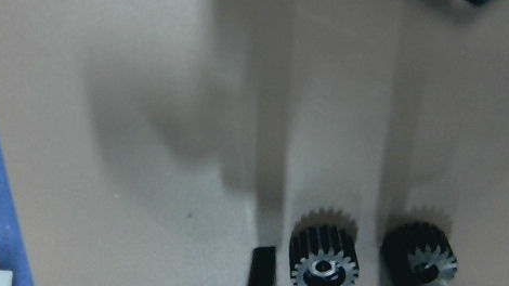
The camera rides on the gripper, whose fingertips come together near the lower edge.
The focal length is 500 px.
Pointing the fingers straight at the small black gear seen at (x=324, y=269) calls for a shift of 1mm to the left and 3mm up.
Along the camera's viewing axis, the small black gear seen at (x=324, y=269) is 159mm out.
